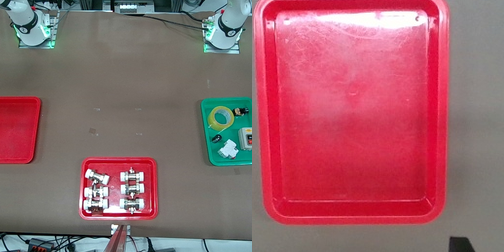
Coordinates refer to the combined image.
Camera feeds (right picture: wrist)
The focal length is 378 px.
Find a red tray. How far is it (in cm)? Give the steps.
Location: (351, 107)
Edge pixels: (258, 106), (447, 106)
Size in the image = 447 - 258 = 189 px
Actual size ≈ 26.2 cm
Distance from the camera = focal length * actual size / size in the image = 378 * 26.2 / 189 = 52.4 cm
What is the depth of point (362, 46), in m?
0.538
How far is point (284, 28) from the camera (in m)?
0.536
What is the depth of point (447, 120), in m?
0.553
